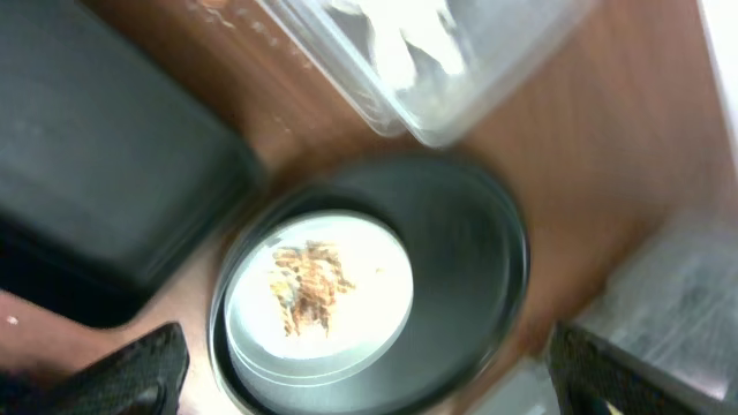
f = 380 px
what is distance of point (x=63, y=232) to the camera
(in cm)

I'd estimate 28.5 centimeters.

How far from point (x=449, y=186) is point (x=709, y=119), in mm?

393 millimeters or so.

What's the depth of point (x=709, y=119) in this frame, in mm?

Looks like 488 millimeters.

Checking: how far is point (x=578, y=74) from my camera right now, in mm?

The depth is 396 millimeters.

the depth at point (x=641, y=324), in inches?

Approximately 20.1 inches.

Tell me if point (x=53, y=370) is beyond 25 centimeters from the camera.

yes

